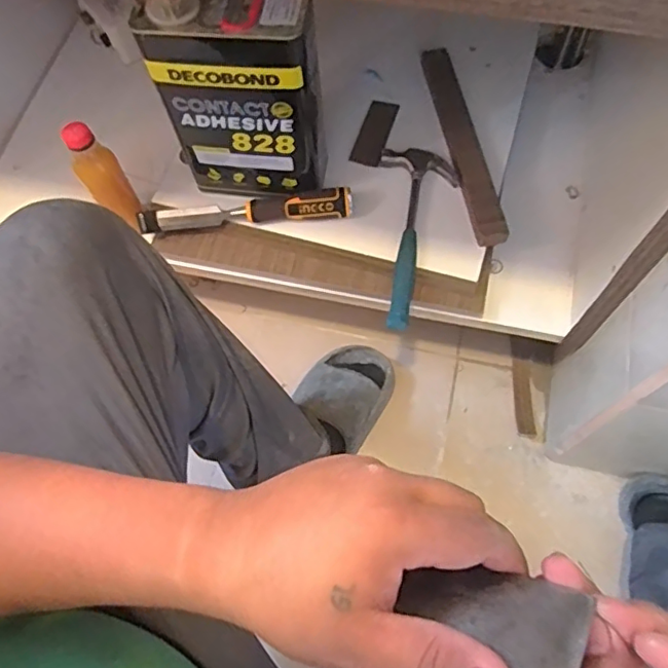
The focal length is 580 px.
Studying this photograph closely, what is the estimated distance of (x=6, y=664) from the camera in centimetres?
28.0

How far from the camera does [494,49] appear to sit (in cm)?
84.3

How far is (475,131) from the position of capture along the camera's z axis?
766mm

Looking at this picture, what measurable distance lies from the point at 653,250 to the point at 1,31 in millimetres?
1117

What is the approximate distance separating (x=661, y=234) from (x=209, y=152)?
1.612 ft

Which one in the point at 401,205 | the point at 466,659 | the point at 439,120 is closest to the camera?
the point at 466,659

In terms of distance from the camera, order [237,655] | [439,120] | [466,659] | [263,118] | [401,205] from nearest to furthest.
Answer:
[466,659]
[237,655]
[263,118]
[401,205]
[439,120]

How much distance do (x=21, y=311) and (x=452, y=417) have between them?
591 millimetres

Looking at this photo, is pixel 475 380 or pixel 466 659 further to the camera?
pixel 475 380

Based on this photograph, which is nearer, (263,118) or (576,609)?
(576,609)

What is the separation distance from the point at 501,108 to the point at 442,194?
0.16 metres

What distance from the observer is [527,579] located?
248 mm

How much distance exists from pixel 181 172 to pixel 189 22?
25.5 centimetres

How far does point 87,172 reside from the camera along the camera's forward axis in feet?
2.19

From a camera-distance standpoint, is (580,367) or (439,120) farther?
(439,120)

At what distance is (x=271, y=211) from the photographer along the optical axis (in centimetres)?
72.9

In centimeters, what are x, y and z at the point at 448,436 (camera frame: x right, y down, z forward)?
(16.1, 14.4, 81.5)

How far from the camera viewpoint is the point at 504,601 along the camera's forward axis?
0.24 meters

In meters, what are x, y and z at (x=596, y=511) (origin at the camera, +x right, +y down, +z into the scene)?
(0.351, 0.237, 0.772)

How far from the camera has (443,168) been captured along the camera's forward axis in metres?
0.75

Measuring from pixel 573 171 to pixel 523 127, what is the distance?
9.9 cm

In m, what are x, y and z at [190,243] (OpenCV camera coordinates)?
(-0.189, -0.120, 0.763)

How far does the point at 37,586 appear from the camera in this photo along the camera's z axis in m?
0.26
